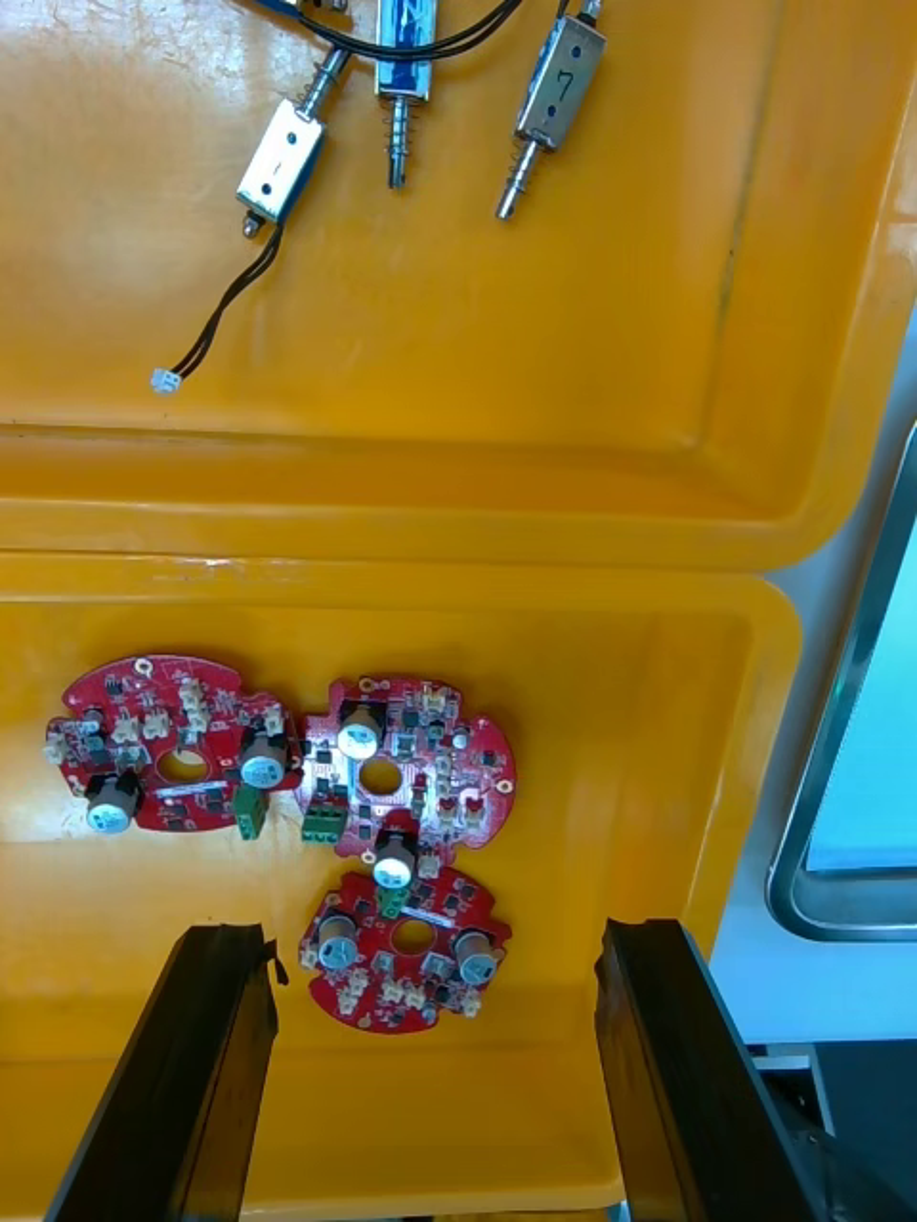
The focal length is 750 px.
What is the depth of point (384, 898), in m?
0.320
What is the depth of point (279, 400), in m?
0.249
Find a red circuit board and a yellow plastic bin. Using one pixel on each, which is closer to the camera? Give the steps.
Red circuit board: at (383, 986), depth ≈ 33.9 cm
Yellow plastic bin: at (640, 745), depth ≈ 30.5 cm
Compare the depths: 30.5 < 33.9
Closer: yellow plastic bin
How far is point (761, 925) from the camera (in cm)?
36.5
